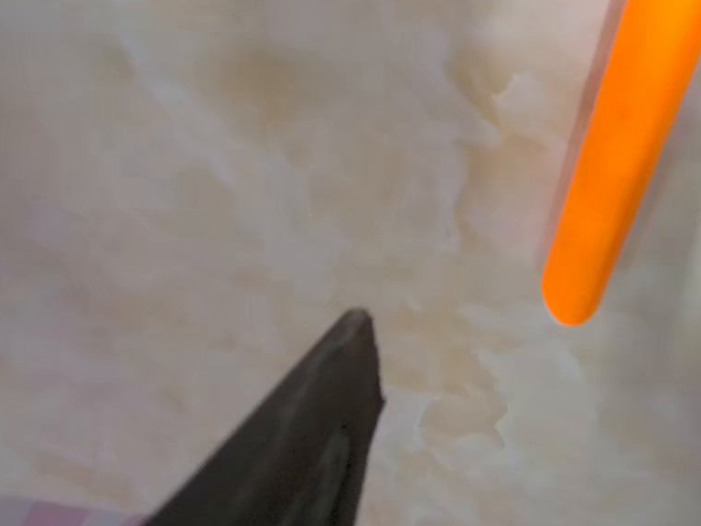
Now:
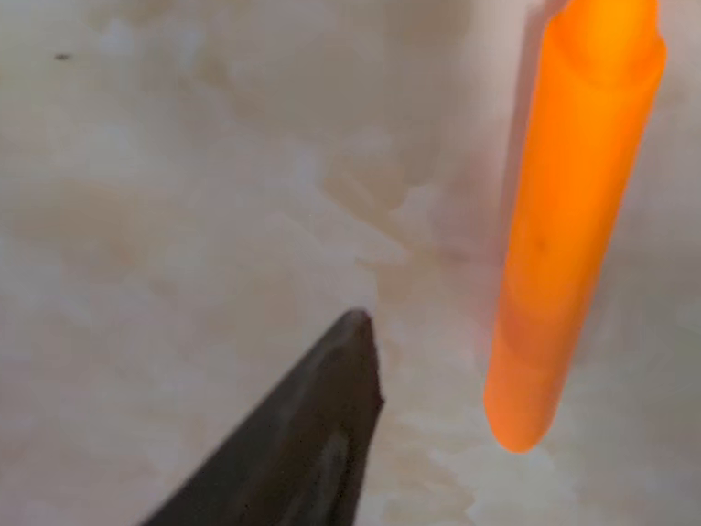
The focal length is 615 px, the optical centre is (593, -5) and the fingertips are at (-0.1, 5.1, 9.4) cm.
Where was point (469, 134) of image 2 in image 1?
[567, 33]
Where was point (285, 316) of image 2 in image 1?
[387, 192]
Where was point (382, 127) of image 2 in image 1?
[502, 18]
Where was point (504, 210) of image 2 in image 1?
[585, 101]
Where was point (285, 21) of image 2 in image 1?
out of view
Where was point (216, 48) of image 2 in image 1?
out of view
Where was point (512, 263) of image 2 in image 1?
[594, 132]
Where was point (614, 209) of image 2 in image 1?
[686, 80]
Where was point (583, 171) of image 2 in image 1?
[665, 45]
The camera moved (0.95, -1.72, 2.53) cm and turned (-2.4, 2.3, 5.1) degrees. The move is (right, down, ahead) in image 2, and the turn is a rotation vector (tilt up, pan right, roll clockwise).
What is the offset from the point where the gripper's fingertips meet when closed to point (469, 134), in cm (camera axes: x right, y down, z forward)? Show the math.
In image 1: (567, 33)
Lens distortion: small
With the camera's turn undone = (567, 33) rotated by (2.4, -2.3, -5.1) degrees = (545, 11)
Parallax in y = 11 - 134 = -123 px
Pixels from centre = 11 - (-5) = 16 px
Depth = (focal length · move down - pixels from centre · move ahead) / parallax = (615 · (-1.72) - 16 · 2.53) / (-123) = (-1057.8 - 40.48) / (-123) = -1098.28 / (-123) = 8.9 cm
Right of the camera = (x - centre x) · depth / focal length = (469 - 593) · 8.9 / 615 = -1.8 cm
Down from the camera = (y - centre y) · depth / focal length = (134 - (-5)) · 8.9 / 615 = 2.0 cm
Offset = (right, down, depth) - fingertips = (-1.8, 2.0, 8.9) - (-0.1, 5.1, 9.4) = (-1.7, -3.1, -0.5) cm
Would closing now pinch that exact spot? no
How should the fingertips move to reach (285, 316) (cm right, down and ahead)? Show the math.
In image 1: (387, 192)
Lens distortion: small
With the camera's turn undone = (387, 192) rotated by (2.4, -2.3, -5.1) degrees = (379, 185)
Parallax in y = 185 - 316 = -131 px
Pixels from centre = 185 - (-5) = 190 px
Depth = (focal length · move down - pixels from centre · move ahead) / parallax = (615 · (-1.72) - 190 · 2.53) / (-131) = (-1057.8 - 480.7) / (-131) = -1538.5 / (-131) = 11.7 cm
Right of the camera ≈ -5.8 cm
Down from the camera ≈ 5.8 cm
Offset = (right, down, depth) - fingertips = (-5.8, 5.8, 11.7) - (-0.1, 5.1, 9.4) = (-5.7, 0.7, 2.3) cm
Would closing now pinch that exact spot? no
